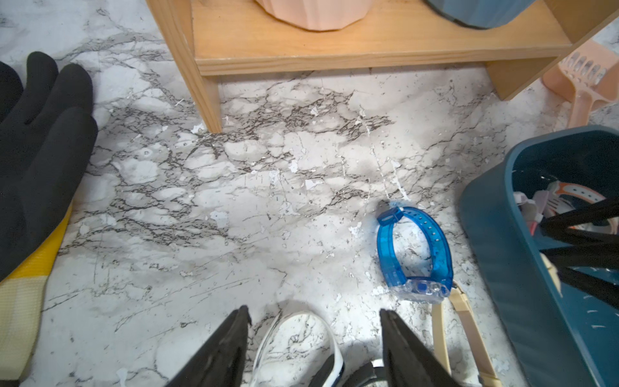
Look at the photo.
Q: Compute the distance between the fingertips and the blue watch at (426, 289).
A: Right now, the blue watch is 4 inches from the gripper tips.
